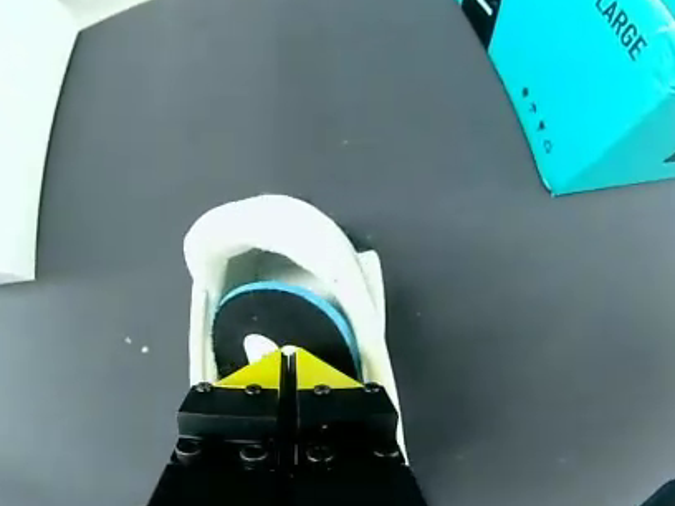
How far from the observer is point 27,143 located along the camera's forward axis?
0.202 meters

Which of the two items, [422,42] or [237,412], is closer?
[237,412]

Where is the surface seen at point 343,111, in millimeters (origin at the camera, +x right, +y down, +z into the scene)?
(6, -98, 231)

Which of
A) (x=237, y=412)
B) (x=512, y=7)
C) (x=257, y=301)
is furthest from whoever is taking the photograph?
(x=512, y=7)

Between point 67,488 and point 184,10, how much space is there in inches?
18.10

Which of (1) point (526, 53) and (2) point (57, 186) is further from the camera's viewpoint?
(2) point (57, 186)

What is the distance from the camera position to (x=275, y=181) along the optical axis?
0.221m

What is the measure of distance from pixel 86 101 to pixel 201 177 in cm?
16.5

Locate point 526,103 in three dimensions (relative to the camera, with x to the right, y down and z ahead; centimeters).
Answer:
(14.0, -10.2, 20.9)

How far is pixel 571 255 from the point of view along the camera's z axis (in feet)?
0.682

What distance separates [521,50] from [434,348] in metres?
0.208

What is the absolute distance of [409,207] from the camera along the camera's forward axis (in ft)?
0.710

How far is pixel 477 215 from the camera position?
0.214 metres

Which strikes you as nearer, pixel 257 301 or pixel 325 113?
pixel 257 301

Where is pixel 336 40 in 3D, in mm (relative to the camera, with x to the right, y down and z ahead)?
(4, -170, 245)

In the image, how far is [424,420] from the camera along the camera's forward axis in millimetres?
191

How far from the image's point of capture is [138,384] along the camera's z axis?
0.643 ft

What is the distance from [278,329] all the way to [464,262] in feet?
0.448

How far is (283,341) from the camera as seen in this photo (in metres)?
0.118

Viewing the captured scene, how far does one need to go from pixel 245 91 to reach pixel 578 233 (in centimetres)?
26.8

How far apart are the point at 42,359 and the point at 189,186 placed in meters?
0.192

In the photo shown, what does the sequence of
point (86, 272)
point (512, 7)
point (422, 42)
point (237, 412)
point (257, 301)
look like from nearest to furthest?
point (237, 412)
point (257, 301)
point (512, 7)
point (86, 272)
point (422, 42)

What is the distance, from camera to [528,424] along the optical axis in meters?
0.187
